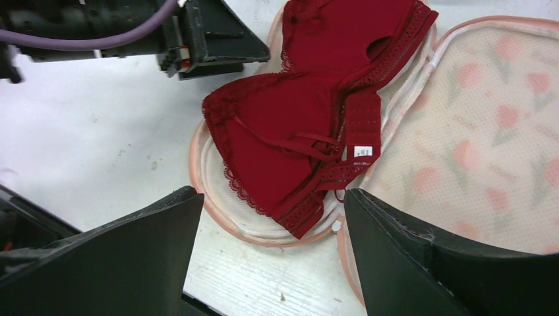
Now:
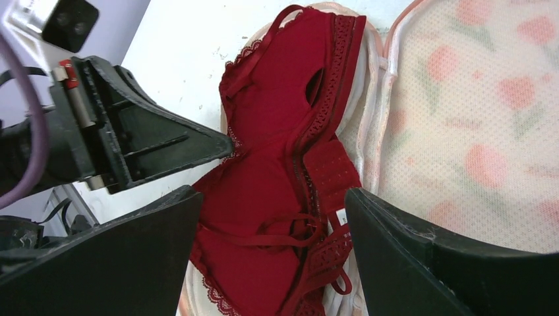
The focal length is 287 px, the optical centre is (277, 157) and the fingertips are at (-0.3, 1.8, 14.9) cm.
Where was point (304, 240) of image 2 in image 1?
[325, 155]
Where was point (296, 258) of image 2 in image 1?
[309, 167]
